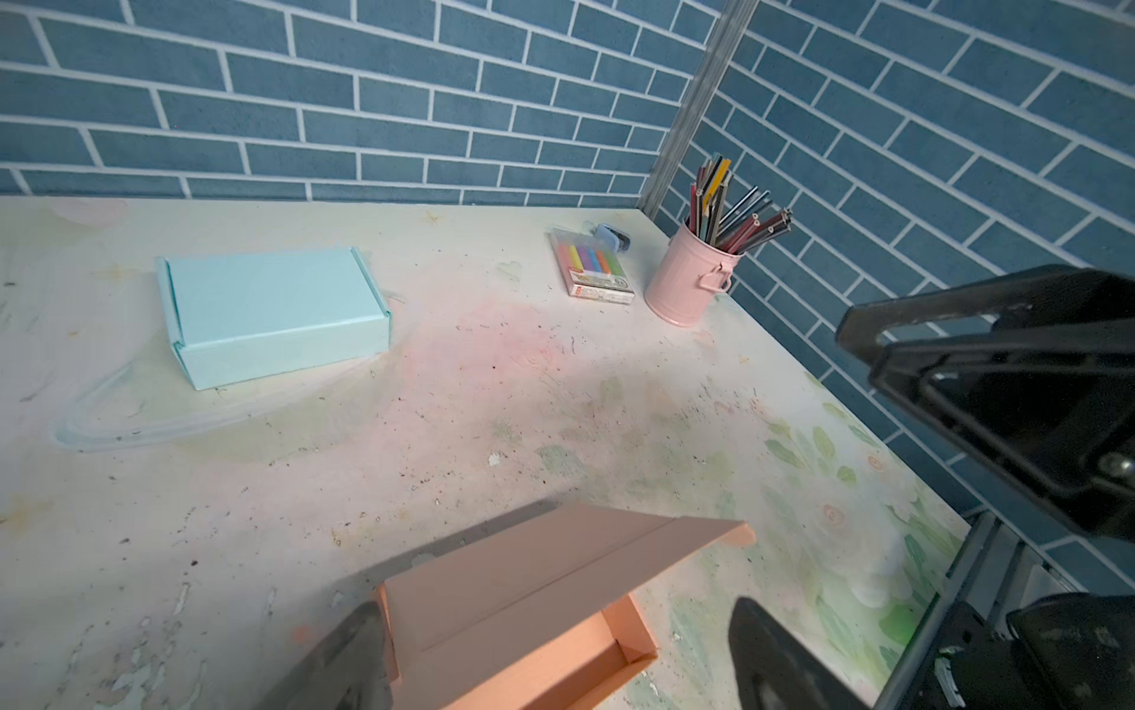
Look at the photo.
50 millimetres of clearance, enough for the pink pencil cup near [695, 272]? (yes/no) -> No.
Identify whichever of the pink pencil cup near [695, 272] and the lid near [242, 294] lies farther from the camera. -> pink pencil cup
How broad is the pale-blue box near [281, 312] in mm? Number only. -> 109
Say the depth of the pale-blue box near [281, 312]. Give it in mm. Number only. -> 332
